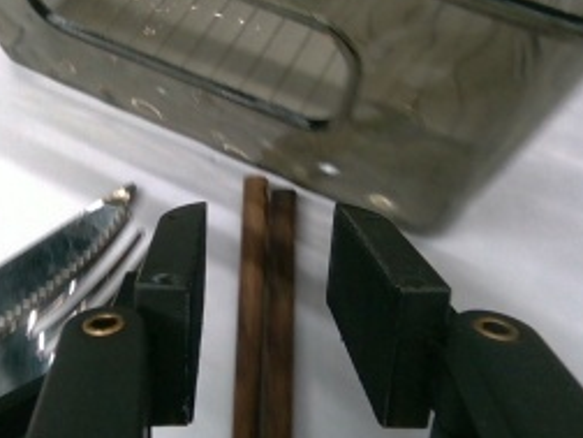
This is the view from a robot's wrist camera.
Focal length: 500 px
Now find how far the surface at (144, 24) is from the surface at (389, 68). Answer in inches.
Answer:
4.1 in
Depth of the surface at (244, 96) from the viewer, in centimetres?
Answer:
11.6 cm
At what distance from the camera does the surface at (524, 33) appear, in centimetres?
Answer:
7.3 cm
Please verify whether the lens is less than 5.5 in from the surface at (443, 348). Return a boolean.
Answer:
true
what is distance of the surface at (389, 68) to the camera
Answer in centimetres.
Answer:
8.9 cm
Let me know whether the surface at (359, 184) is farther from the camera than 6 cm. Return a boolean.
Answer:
true
